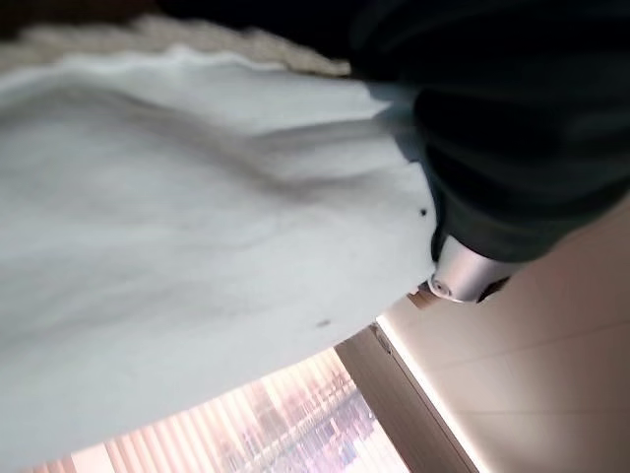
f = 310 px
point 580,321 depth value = 1.09 m
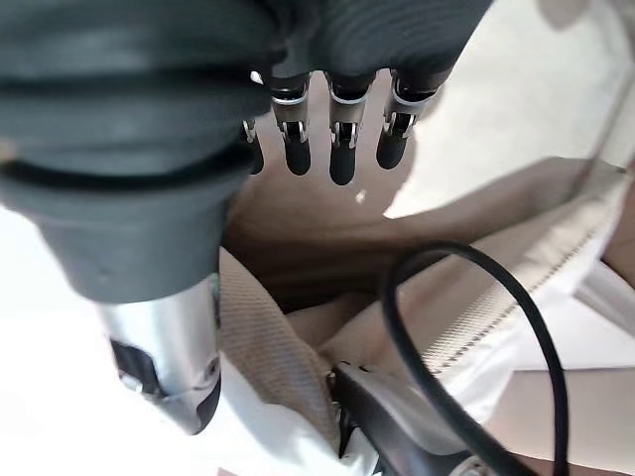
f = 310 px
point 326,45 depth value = 0.09 m
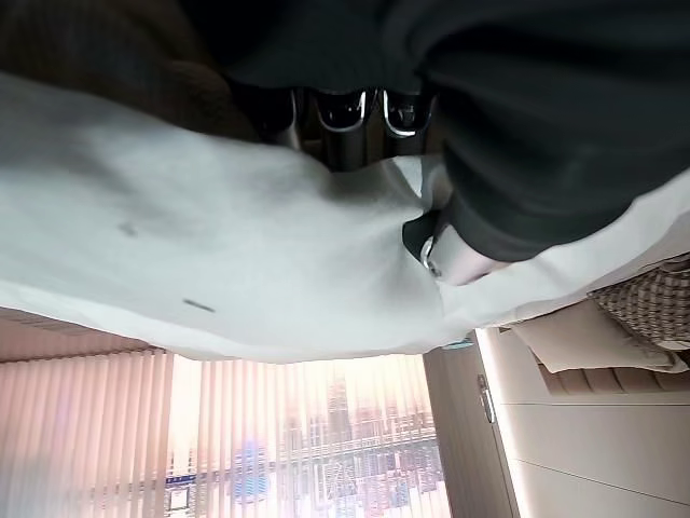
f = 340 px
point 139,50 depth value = 0.09 m
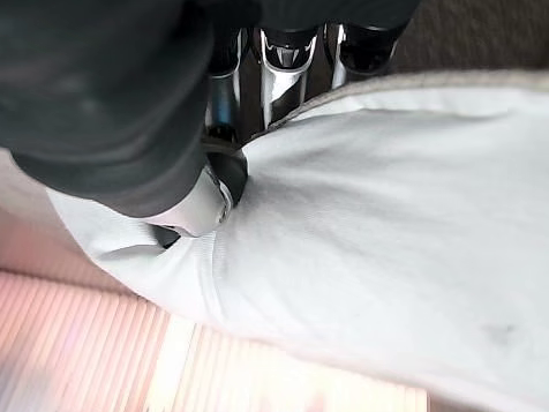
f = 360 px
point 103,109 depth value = 0.11 m
